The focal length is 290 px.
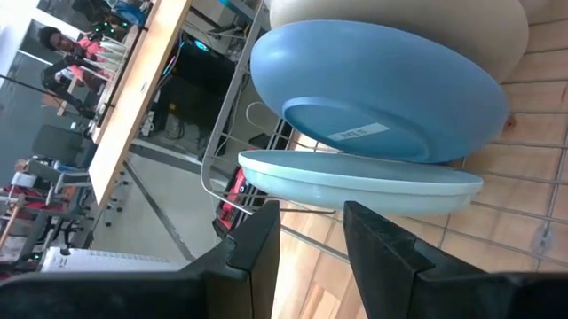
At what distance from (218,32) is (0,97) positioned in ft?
8.58

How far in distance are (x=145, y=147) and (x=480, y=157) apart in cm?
200.5

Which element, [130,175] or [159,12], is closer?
[159,12]

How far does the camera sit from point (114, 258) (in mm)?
1484

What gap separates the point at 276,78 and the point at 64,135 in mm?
4137

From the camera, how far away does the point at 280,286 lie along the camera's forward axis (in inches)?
14.64

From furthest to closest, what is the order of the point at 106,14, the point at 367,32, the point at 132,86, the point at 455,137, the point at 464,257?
the point at 106,14 > the point at 132,86 > the point at 464,257 > the point at 455,137 > the point at 367,32

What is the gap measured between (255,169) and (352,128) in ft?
0.23

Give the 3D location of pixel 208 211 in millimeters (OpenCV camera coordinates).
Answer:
(-603, 377, 2206)

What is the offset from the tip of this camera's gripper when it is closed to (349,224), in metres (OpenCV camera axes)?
(0.011, 0.002, -0.012)

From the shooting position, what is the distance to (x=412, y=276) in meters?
0.06

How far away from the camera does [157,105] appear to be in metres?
2.04

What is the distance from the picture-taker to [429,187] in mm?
154

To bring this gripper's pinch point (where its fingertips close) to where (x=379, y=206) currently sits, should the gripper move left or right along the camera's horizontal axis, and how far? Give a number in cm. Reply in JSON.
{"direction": "right", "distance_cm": 4.0}

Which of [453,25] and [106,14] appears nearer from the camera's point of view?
[453,25]

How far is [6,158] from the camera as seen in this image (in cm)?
333.1

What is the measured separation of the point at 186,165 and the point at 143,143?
1.089ft

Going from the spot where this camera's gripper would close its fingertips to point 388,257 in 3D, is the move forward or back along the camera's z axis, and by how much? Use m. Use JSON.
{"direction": "back", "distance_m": 0.040}

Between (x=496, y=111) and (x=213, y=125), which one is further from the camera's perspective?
(x=213, y=125)

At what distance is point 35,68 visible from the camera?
130.27 inches

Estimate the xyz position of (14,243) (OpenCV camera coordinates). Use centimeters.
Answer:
(-329.3, 98.1, 344.6)

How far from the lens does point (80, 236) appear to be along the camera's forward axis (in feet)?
12.99

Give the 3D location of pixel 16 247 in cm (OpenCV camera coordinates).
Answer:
(-326.7, 103.3, 344.2)

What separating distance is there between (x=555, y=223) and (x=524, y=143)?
2.57 inches

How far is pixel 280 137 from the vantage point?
0.44 meters

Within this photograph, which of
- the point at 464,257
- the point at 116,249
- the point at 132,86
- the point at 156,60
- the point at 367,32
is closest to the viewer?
the point at 367,32

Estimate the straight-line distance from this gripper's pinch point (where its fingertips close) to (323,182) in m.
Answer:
0.05
